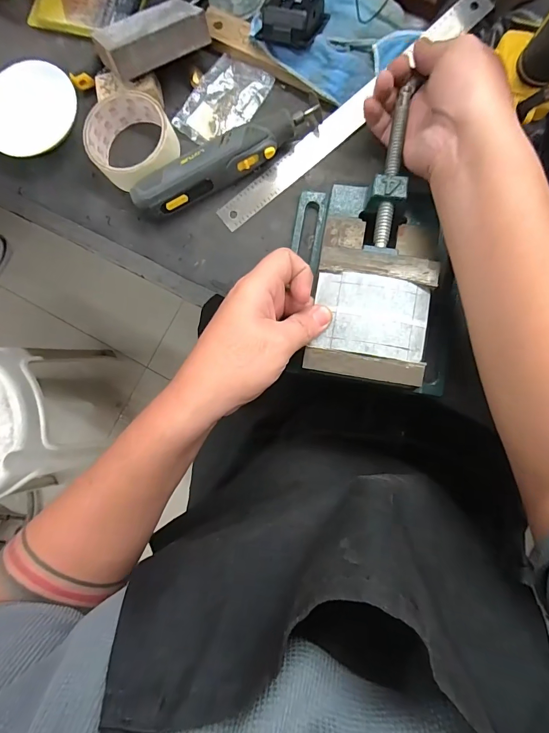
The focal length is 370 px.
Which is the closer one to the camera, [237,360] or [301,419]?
[237,360]

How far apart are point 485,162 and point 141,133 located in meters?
0.36

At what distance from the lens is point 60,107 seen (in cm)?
38.6

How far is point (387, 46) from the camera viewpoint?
36.9cm

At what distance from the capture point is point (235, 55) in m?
0.39

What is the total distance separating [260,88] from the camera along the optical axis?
1.284ft

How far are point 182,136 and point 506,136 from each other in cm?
30.7

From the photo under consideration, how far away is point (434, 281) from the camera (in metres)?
0.31

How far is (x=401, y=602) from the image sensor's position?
15.3 cm

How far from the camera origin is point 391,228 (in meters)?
0.33

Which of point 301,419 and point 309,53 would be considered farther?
point 301,419

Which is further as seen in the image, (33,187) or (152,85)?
(33,187)

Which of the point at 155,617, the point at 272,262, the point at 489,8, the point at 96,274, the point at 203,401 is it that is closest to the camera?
the point at 155,617

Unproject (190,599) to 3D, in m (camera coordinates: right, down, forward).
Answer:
(-0.049, 0.135, 0.214)

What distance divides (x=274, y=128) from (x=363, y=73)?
0.11 m

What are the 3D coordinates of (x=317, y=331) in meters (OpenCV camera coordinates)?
(0.036, -0.029, 0.310)

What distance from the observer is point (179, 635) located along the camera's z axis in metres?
0.20

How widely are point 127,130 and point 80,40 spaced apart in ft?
0.42

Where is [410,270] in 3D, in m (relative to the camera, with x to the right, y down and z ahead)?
(0.116, -0.082, 0.314)

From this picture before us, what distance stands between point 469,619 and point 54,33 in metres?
0.68

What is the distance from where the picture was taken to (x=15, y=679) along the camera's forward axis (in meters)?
0.19

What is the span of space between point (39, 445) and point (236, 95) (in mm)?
738

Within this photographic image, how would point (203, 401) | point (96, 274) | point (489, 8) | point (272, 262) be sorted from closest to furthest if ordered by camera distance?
1. point (203, 401)
2. point (272, 262)
3. point (489, 8)
4. point (96, 274)
